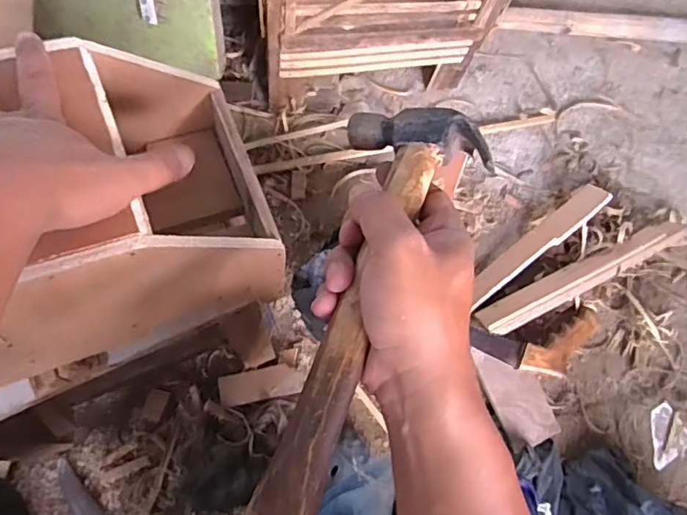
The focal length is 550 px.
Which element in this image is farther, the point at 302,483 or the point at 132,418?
the point at 132,418

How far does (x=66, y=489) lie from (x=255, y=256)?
53.3 cm

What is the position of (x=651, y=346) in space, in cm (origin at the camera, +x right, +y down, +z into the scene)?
(47.1, 13.7, 81.5)

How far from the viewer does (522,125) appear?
93.5 centimetres

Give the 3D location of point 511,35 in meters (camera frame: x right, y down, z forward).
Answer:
(0.304, -0.399, 0.995)

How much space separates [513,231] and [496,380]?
0.241 m

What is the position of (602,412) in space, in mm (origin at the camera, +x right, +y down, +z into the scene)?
(383, 229, 790)

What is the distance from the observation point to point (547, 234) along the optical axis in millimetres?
835

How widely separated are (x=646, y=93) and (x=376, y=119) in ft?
2.772

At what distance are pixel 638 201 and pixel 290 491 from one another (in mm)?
841

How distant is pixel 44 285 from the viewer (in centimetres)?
33.3

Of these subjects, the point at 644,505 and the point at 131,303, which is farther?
the point at 644,505

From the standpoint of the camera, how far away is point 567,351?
0.778 meters

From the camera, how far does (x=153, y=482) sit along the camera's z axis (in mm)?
731

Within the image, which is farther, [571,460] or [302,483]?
[571,460]

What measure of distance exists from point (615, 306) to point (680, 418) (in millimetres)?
188

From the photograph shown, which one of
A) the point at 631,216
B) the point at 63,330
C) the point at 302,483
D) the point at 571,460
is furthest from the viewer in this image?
the point at 631,216

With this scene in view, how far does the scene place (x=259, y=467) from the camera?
736 millimetres

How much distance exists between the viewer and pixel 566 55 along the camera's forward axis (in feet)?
3.242

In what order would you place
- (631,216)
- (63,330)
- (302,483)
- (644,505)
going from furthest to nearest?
(631,216)
(644,505)
(63,330)
(302,483)

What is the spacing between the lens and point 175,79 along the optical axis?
17.76 inches

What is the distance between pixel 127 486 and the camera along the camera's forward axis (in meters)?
0.730

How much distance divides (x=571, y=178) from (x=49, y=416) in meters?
0.828
